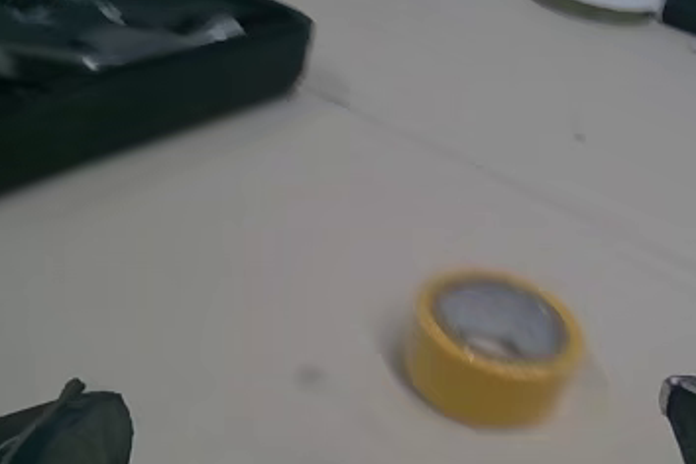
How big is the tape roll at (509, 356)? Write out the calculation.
Physical size ≈ 4.1 cm
Edge pixels: (413, 324), (571, 377)
Size in pixels = √((571 − 413)² + (377 − 324)²) = 167 px
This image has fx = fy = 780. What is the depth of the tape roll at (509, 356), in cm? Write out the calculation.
Depth = focal length × physical size / size in pixels = 780 × 4.1 / 167 = 19.1 cm
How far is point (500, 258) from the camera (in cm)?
25.8
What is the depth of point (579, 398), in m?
0.21
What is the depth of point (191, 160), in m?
0.28
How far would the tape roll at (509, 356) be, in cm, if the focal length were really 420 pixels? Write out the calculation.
Depth = focal length × physical size / size in pixels = 420 × 4.1 / 167 = 10.3 cm
